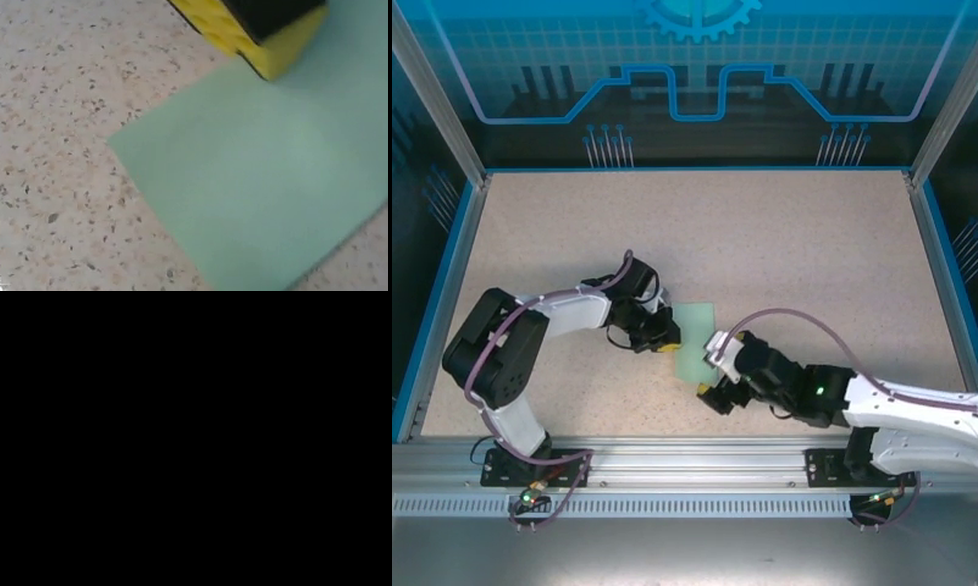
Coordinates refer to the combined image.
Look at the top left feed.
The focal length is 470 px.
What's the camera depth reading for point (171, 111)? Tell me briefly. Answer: 23.6 cm or so.
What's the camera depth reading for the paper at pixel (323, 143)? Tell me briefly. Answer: 22.3 cm or so.
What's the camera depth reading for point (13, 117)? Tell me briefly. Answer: 24.2 cm or so.
